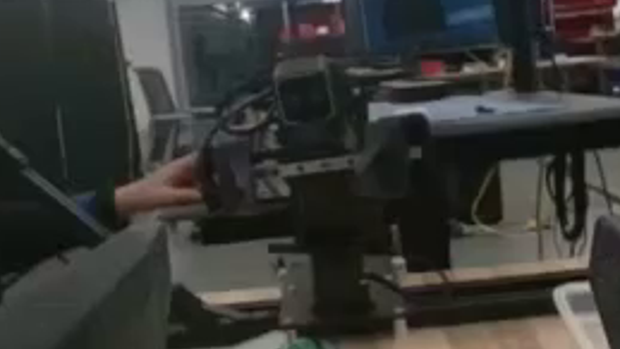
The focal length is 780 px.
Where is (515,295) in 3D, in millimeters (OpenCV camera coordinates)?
(208, 121, 796)

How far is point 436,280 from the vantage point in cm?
87.7

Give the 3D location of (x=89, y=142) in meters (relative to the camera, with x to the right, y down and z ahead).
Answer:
(-1.470, -0.220, 5.179)

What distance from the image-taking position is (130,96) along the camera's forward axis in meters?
5.526

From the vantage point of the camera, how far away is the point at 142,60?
5.405 metres

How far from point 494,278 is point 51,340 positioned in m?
0.797

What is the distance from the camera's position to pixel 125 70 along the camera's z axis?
5508mm

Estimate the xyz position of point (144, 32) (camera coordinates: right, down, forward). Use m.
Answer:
(-1.156, -0.999, 5.376)

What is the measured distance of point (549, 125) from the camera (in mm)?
1184

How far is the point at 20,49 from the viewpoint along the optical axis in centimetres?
483.7

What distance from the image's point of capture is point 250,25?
533.5 centimetres

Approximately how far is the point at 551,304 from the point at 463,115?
520mm

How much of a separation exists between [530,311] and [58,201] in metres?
0.473

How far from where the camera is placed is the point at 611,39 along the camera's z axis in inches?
210.15

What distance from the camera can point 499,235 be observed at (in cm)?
360.7
